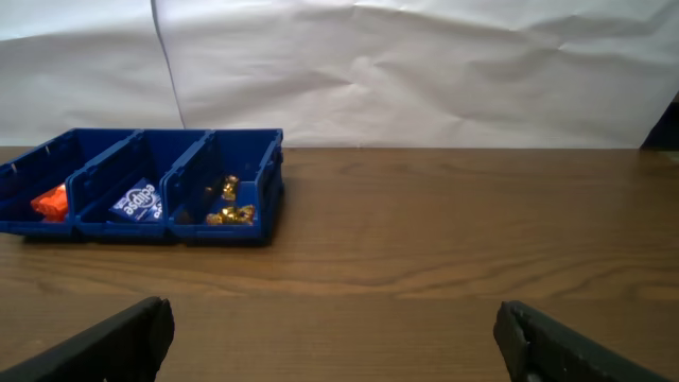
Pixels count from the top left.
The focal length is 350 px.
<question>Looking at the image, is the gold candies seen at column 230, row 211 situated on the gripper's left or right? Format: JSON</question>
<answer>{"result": "left"}</answer>
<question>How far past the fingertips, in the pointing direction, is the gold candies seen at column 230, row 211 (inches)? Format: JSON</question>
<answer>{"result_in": 11.1}</answer>
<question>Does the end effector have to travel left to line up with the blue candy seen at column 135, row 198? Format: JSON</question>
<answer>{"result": true}</answer>
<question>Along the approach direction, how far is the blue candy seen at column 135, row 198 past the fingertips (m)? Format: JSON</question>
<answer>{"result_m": 0.284}</answer>
